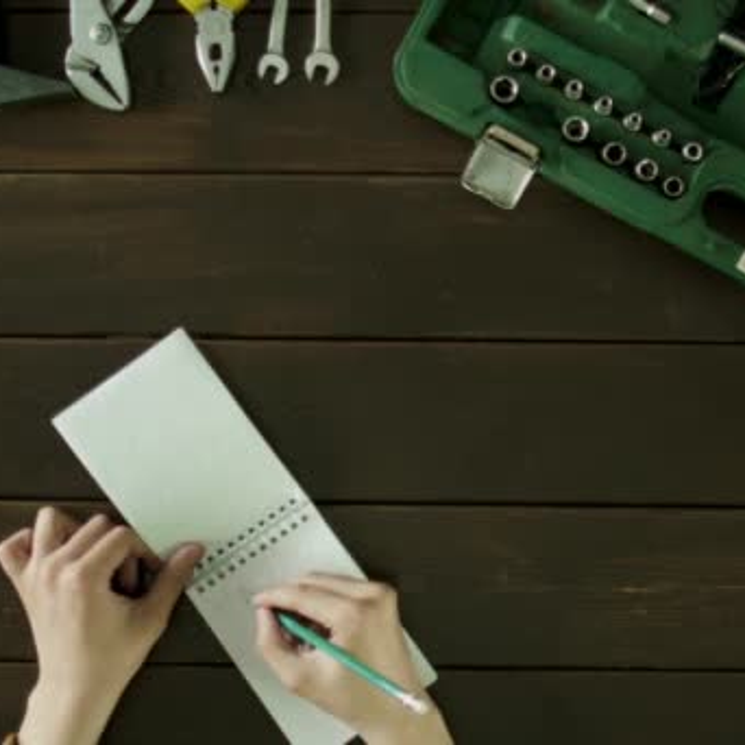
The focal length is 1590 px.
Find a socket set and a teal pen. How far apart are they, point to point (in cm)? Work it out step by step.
Socket set: pixel (600, 123), depth ≈ 106.5 cm
Teal pen: pixel (351, 663), depth ≈ 100.8 cm
Gap across the image ≈ 38.9 cm
Depth gap = 106.5 − 100.8 = 5.7 cm
Total distance = √(gap across the image² + depth gap²) = √(38.9² + 5.7²) = 39.3 cm
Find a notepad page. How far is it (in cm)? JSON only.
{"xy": [175, 449], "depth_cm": 108.6}
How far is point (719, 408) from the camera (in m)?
1.099
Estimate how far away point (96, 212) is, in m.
1.101
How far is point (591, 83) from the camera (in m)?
1.062
